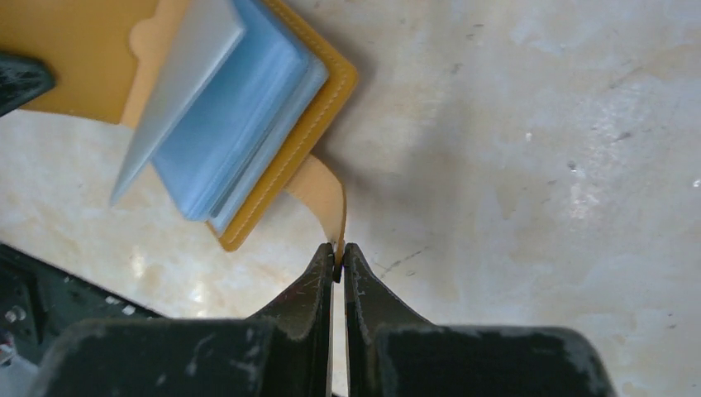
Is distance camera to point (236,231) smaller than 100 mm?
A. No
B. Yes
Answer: A
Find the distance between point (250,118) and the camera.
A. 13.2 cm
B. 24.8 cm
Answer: A
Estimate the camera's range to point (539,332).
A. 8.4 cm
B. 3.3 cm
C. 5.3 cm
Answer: B
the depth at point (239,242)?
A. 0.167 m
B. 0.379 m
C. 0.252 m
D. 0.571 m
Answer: A
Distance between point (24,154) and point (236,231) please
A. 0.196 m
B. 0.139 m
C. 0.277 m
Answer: A
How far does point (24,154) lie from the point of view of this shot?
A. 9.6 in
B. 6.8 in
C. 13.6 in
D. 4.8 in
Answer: A
